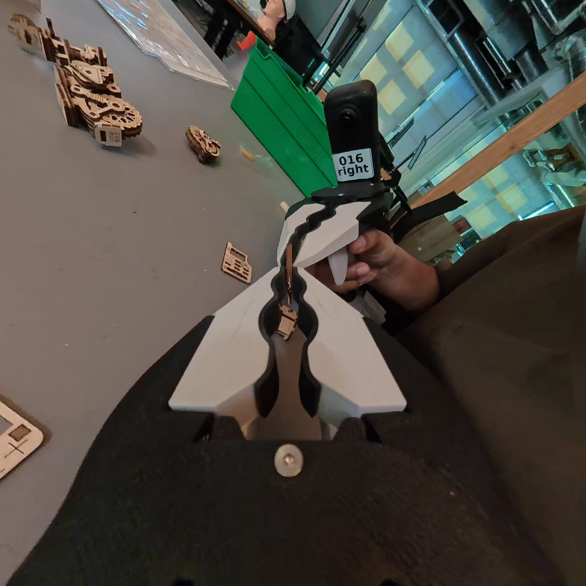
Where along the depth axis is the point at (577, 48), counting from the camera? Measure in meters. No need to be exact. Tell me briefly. The camera is separated from the point at (577, 48) by 2.4 m.
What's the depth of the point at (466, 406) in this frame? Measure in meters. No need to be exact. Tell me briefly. From the lens, the point at (466, 406) is about 0.2 m away.
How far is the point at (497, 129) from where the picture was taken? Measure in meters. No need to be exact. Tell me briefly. In camera coordinates, the point at (497, 129) has a depth of 4.3 m.
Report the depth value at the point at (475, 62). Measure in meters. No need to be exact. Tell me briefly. Looking through the camera, the point at (475, 62) is about 4.2 m away.
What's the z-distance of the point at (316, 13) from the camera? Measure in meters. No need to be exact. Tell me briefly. The camera sees the point at (316, 13) at a depth of 4.3 m.
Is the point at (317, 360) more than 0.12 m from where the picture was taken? no
